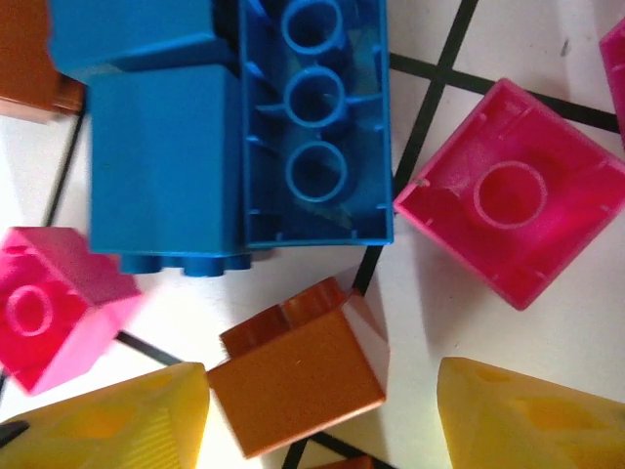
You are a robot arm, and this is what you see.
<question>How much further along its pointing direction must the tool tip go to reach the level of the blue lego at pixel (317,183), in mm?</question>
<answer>Around 18 mm to go.</answer>
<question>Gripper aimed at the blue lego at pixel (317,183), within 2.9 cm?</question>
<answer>No.</answer>
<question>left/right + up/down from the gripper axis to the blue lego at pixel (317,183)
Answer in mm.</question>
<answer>Shift 1 mm left and 44 mm up.</answer>
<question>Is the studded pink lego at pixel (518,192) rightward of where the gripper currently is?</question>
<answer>Yes.</answer>
